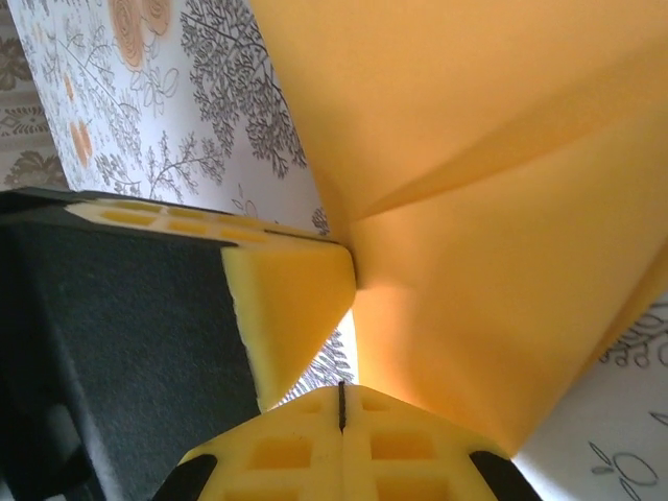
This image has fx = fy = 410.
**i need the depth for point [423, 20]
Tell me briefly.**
Roughly 0.071 m.

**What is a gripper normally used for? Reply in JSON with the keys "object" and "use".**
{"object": "gripper", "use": "grasping, holding and moving things"}

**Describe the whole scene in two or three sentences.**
A black gripper with yellow fingers is up close to a creased orange sheet. The sheet lies on a white surface printed with dark plant sprigs and some orange shapes. A beige patterned area shows in the top left corner.

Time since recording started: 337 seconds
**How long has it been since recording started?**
It has been 337 seconds since recording started.

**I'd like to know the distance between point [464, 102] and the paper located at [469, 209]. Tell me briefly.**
Approximately 0.018 m.

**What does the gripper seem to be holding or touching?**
One of its fingers seems to be touching the edge of a folded orange sheet that looks like paper or thin cloth.

